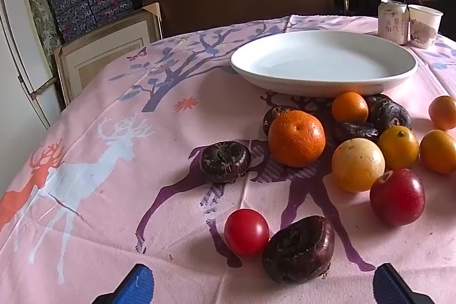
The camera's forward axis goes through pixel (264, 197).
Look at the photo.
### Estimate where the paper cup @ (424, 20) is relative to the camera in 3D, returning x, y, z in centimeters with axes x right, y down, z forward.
(30.9, -32.7, 36.4)

